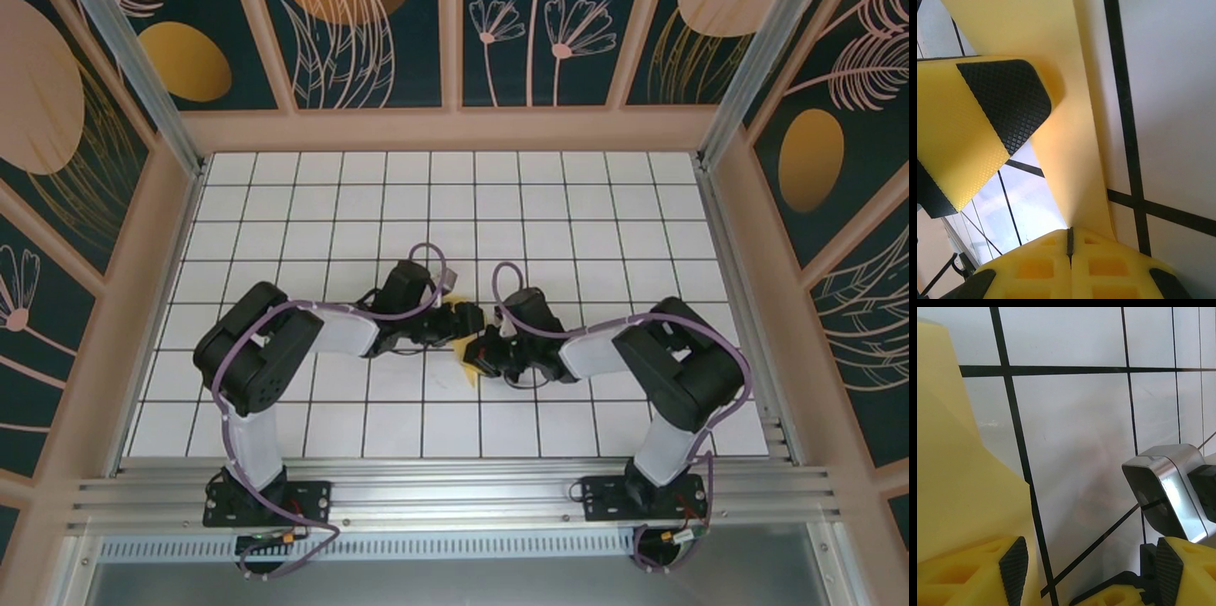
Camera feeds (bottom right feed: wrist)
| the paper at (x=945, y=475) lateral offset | Left by 5 centimetres. |
